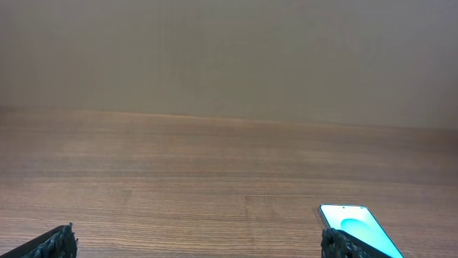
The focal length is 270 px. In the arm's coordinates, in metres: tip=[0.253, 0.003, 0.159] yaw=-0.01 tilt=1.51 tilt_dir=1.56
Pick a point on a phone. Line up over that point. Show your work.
Phone: at (351, 219)
Where the gripper would land: below the picture
Offset right in the picture ≈ 0.206 m
Offset up in the picture ≈ 0.192 m
Picture right, in the arm's axes = (cos(yaw), sin(yaw)) = (cos(-0.01), sin(-0.01)) = (1.000, -0.010)
Picture up, in the arm's axes = (-sin(yaw), cos(yaw)) = (0.010, 1.000)
Move = offset right × picture right + offset up × picture up = 0.206 × (1.000, -0.010) + 0.192 × (0.010, 1.000) = (0.208, 0.190) m
Goal = tip + move = (0.253, 0.003) + (0.208, 0.190) = (0.461, 0.193) m
Length of the move = √(0.208² + 0.190²) = 0.282 m
Lined up already (within 0.02 m)? 0.282 ≥ 0.02, so no
